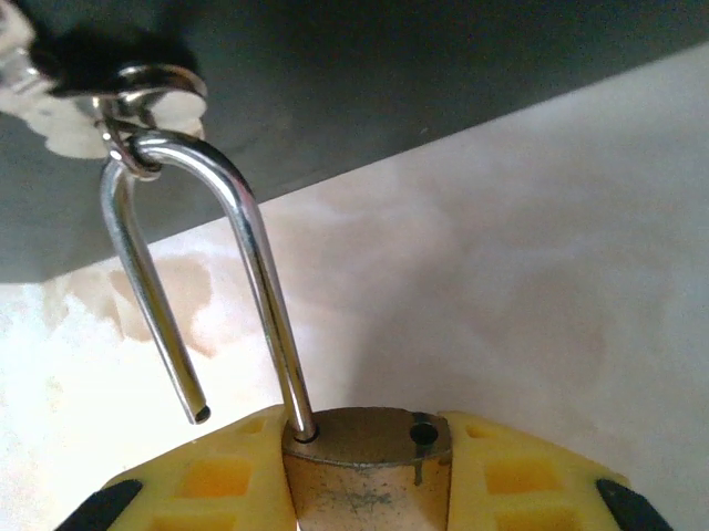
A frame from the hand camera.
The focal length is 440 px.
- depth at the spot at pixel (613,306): 9 centimeters.
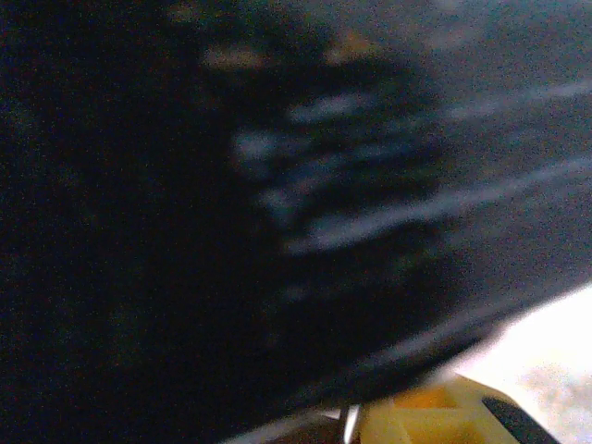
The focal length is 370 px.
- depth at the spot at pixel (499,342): 12 centimeters.
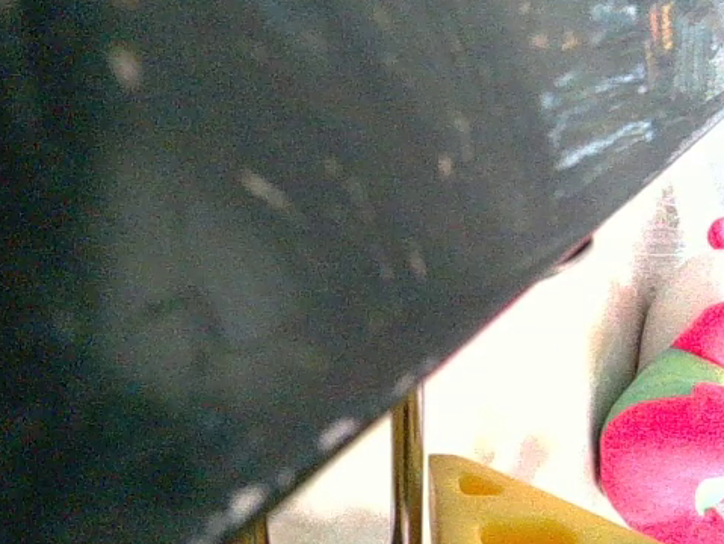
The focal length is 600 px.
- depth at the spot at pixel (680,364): 31 centimeters.
